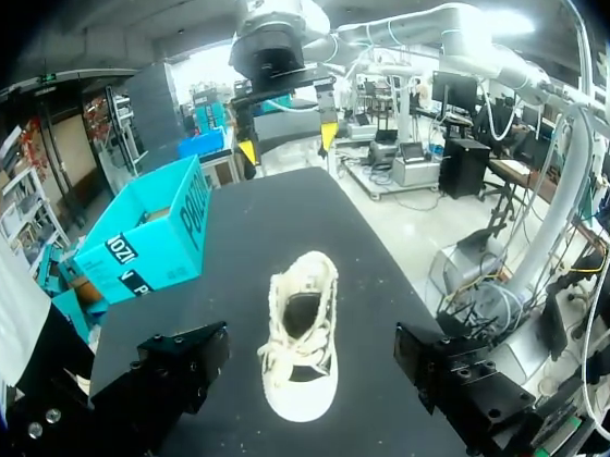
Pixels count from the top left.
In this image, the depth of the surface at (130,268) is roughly 36.9 cm.
